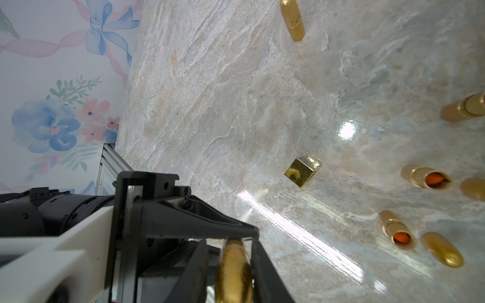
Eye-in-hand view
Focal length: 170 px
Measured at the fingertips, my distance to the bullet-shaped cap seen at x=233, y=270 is 0.9 inches.
